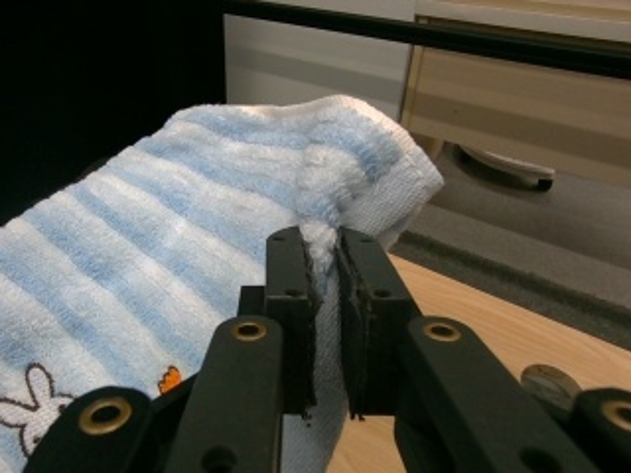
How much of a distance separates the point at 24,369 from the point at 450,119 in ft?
4.549

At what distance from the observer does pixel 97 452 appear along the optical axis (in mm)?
46

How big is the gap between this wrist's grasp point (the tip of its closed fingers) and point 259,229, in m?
0.037

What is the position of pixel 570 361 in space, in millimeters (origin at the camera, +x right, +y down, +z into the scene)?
(231, 114, 407)

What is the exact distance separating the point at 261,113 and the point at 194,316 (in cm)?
9.9

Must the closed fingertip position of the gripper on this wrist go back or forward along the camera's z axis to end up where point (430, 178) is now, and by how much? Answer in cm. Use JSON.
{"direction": "forward", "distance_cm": 2.3}

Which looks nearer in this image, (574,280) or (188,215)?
(188,215)

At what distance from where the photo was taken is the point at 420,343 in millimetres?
67

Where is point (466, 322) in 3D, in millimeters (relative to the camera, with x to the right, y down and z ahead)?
(148, 85, 437)

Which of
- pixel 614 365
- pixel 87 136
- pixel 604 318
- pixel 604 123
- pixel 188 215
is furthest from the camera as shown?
pixel 87 136

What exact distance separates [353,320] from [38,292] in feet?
0.337

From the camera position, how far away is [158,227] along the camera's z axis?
0.507 ft

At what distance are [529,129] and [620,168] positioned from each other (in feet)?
0.803

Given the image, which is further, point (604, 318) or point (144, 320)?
point (604, 318)

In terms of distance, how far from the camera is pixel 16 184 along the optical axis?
1.360m

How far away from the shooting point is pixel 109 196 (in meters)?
0.159

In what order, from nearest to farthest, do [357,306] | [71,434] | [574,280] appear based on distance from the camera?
[71,434]
[357,306]
[574,280]

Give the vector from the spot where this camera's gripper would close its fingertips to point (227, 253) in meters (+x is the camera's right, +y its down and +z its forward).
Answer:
(-0.029, -0.001, 0.027)

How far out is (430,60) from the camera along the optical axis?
1.282m

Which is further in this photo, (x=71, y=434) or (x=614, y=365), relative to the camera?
(x=614, y=365)

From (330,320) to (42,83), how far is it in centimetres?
152.7

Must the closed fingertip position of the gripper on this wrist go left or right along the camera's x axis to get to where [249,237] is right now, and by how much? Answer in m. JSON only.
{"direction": "left", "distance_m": 0.022}

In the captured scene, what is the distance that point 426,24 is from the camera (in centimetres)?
98.2

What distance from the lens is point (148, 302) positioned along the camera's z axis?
0.425 ft

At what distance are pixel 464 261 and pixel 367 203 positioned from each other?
1377 mm

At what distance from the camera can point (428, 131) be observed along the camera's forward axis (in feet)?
4.598

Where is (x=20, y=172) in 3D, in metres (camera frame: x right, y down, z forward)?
(-0.986, -0.215, 1.352)
